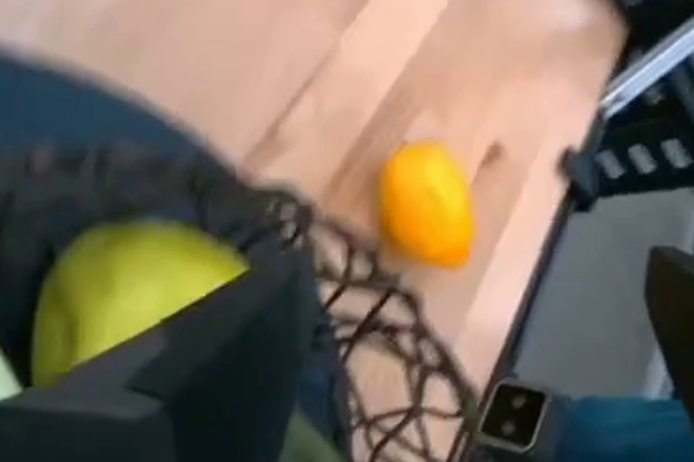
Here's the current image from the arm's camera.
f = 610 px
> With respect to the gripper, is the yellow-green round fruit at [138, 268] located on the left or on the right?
Going by the photo, left.
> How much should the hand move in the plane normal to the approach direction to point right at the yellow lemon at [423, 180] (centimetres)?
In the gripper frame, pointing the fingers straight at the yellow lemon at [423, 180] calls for a shift of 1.0 centimetres left and 6.8 centimetres down.
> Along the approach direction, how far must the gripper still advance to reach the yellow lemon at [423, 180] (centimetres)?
Something like 23.3 centimetres.
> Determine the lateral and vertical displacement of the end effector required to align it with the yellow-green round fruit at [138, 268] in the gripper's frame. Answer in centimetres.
The gripper should go 10.0 centimetres left and 3.9 centimetres down.
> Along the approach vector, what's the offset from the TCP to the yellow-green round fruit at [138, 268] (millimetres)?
Around 74 millimetres forward.
